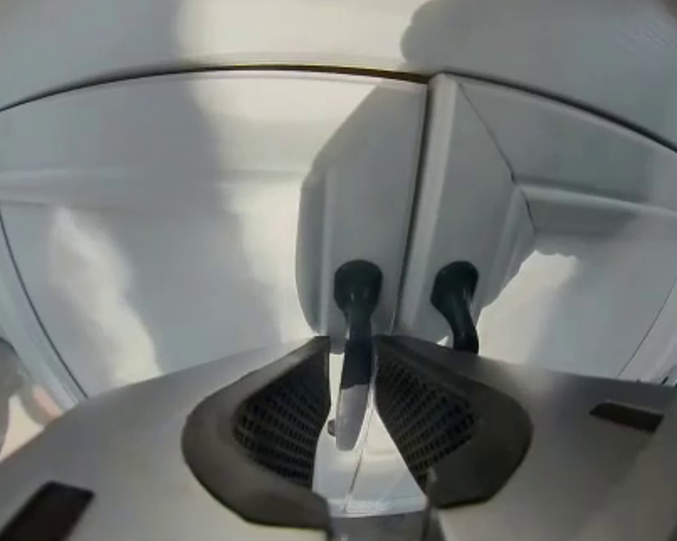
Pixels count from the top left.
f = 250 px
### please estimate depth for the cabinet door at (x=157, y=205)
Use meters. Format: JSON
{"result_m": 0.090}

### The spot at pixel (x=338, y=4) vs the spot at pixel (x=467, y=217), which is nearer the lens? Format: JSON
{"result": "spot at pixel (x=338, y=4)"}

### Is the spot at pixel (x=148, y=145) less than 0.046 metres away from where the picture was taken? Format: JSON
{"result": false}

### Say the depth of the spot at pixel (x=130, y=136). Use meters. Format: JSON
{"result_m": 0.073}

### I'd like the distance from the camera to the spot at pixel (x=356, y=274). Use meters. Format: JSON
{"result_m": 0.099}

